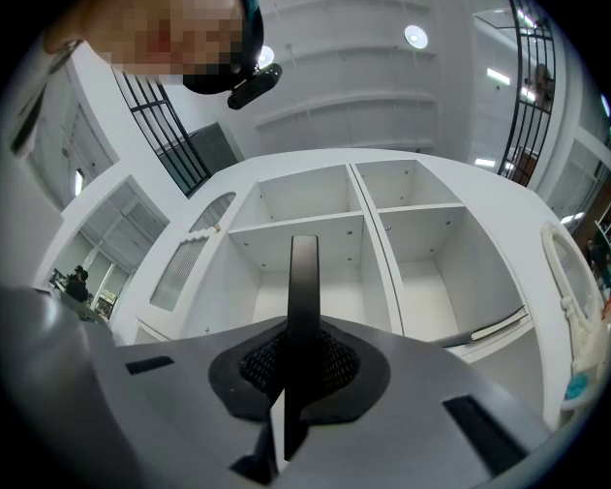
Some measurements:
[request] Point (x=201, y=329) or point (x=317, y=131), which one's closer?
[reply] point (x=201, y=329)
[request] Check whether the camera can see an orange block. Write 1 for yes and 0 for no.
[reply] 0
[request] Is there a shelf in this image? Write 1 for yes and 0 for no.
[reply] 1
